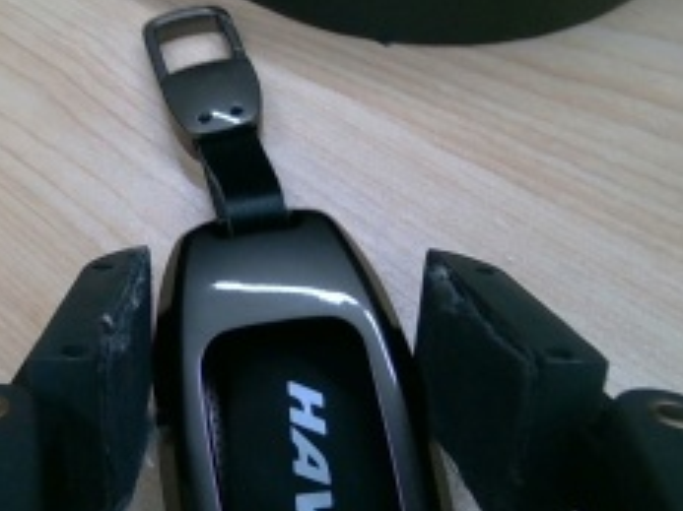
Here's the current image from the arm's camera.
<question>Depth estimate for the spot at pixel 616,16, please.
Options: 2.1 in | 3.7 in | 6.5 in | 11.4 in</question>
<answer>6.5 in</answer>
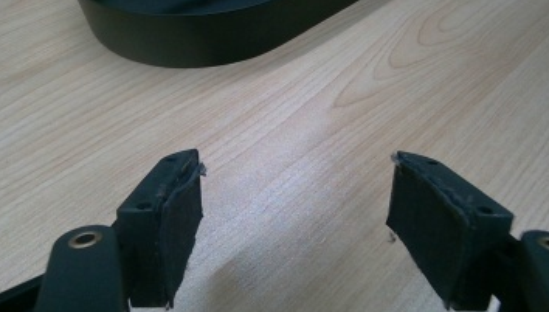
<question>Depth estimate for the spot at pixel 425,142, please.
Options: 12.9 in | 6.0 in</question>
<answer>6.0 in</answer>
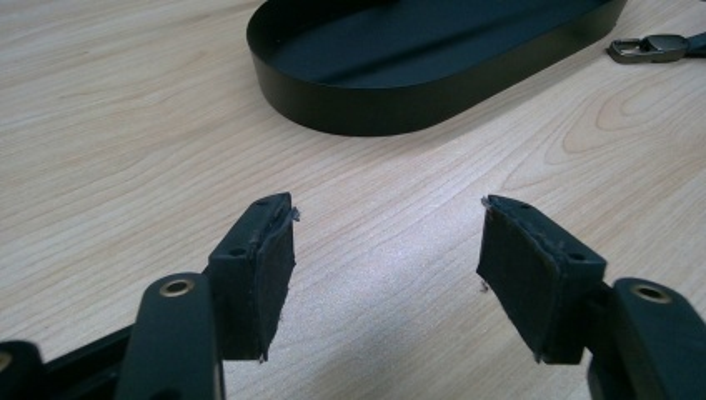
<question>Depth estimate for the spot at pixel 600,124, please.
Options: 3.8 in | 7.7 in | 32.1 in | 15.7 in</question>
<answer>7.7 in</answer>
